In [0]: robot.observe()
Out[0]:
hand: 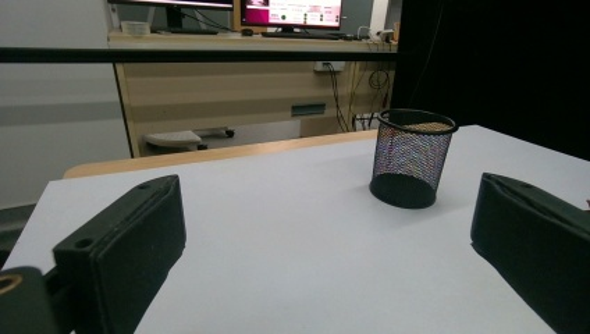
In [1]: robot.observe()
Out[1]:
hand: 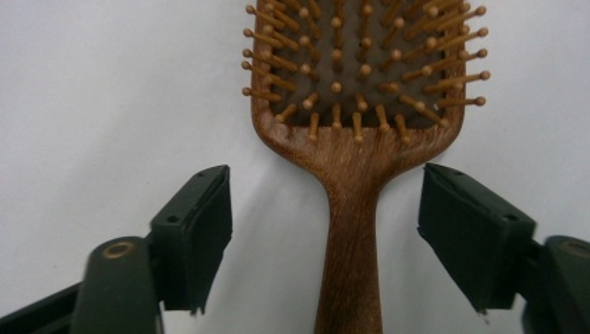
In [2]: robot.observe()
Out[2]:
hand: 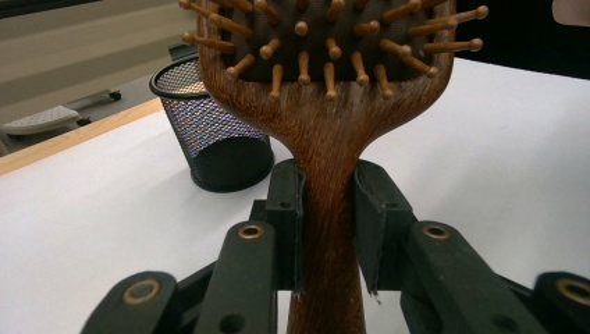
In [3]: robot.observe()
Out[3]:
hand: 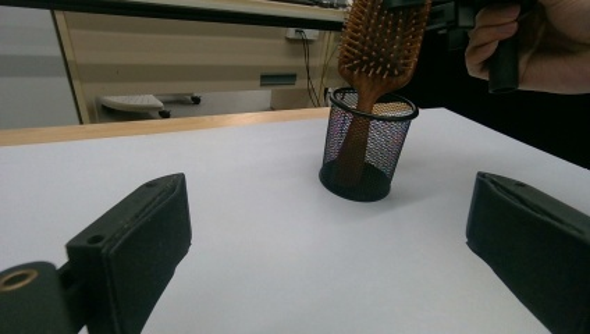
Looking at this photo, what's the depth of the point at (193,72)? About 136.7 centimeters.
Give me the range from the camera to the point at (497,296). About 23.2 centimeters.
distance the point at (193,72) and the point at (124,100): About 65.0 centimeters.
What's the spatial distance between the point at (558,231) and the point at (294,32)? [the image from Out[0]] About 186.1 centimeters.
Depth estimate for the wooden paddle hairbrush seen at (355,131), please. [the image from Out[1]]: About 10.9 centimeters.
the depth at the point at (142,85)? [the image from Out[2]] About 208.4 centimeters.
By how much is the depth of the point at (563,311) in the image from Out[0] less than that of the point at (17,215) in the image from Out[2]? 20.5 centimeters.
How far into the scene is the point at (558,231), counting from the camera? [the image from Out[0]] About 6.4 centimeters.
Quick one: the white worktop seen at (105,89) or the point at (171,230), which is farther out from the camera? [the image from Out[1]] The white worktop seen at (105,89).
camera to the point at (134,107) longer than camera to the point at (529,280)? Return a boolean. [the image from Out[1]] True
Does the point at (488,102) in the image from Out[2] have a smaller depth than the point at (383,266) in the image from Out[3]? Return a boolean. False
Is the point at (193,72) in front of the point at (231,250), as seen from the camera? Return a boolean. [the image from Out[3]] False
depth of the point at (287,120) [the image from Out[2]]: About 8.4 centimeters.
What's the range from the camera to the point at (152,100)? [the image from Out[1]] About 13.7 centimeters.
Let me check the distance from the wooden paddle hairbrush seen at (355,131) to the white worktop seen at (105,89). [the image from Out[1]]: About 11.7 centimeters.
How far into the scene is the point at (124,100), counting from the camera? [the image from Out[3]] About 174.1 centimeters.
